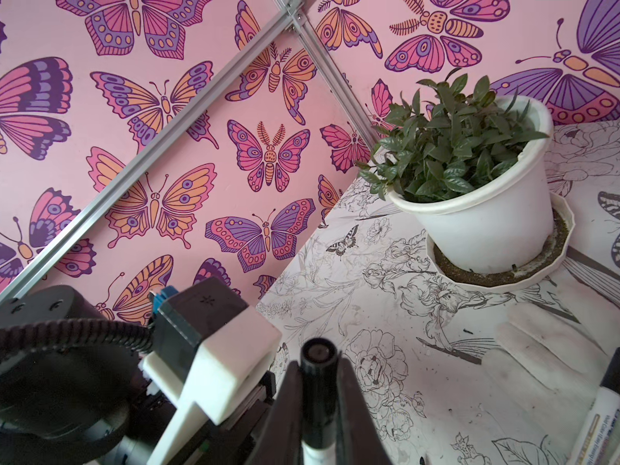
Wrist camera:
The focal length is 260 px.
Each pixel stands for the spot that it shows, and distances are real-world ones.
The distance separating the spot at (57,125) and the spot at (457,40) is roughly 734 millimetres.
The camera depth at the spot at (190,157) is 604 millimetres.
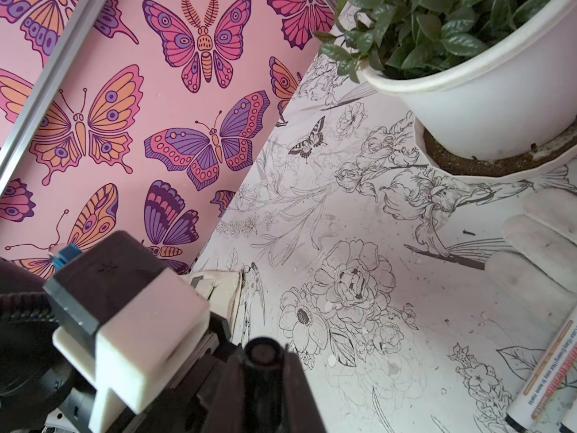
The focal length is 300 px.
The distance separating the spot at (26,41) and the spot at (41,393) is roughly 549 millimetres.
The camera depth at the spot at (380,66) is 261 millimetres.
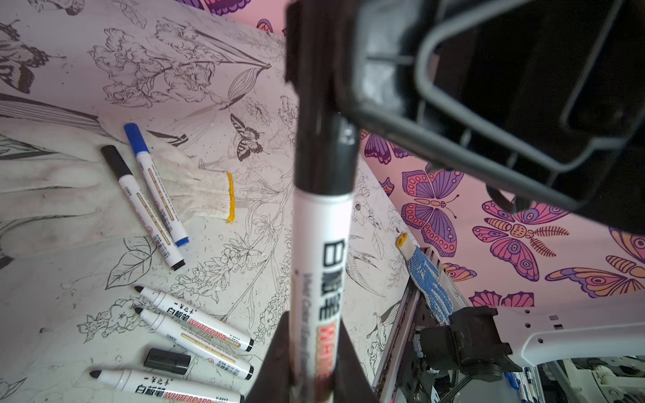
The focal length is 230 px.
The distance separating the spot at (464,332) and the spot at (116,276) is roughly 459 millimetres.
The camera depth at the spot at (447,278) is 648 millimetres.
